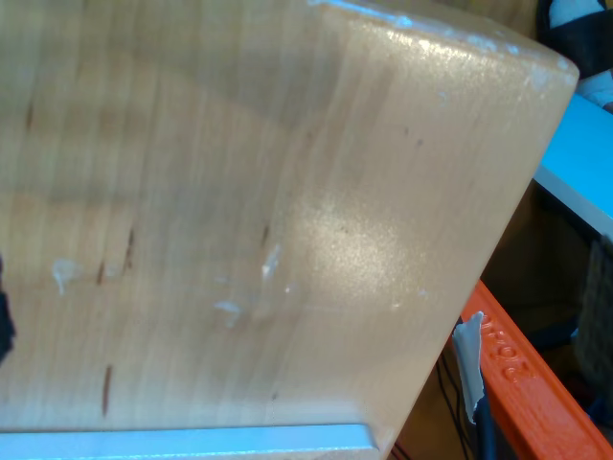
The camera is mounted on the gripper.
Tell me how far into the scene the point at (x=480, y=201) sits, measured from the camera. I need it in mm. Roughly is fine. 145 mm
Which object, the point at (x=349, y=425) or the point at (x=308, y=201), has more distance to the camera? the point at (x=349, y=425)
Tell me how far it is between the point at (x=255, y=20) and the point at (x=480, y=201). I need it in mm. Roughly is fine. 72 mm
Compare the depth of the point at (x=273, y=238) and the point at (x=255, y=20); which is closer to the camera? the point at (x=255, y=20)
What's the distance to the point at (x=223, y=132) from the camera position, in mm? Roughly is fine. 116 mm
